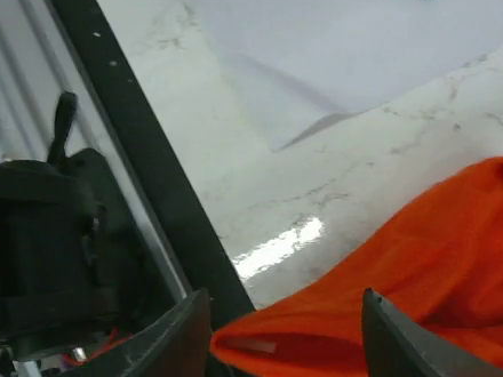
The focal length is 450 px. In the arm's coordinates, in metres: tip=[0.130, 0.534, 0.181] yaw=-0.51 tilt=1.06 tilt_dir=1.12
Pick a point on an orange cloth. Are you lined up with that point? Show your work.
Orange cloth: at (464, 262)
Going straight down, the gripper lands at: (308, 314)
Error right in the picture ≈ 0.095 m
Error up in the picture ≈ 0.030 m
Picture right, in the arm's axes = (cos(yaw), sin(yaw)) = (cos(-0.51), sin(-0.51)) = (0.873, -0.488)
Picture up, in the arm's axes = (-sin(yaw), cos(yaw)) = (0.488, 0.873)
Move = error right · picture right + error up · picture up = 0.095 · (0.873, -0.488) + 0.030 · (0.488, 0.873) = (0.098, -0.020) m
Goal = tip + move = (0.130, 0.534) + (0.098, -0.020) = (0.228, 0.514) m
Distance to move = √(0.098² + (-0.020)²) = 0.100 m
Lined up (within 0.02 m)? 0.100 ≥ 0.02, so no
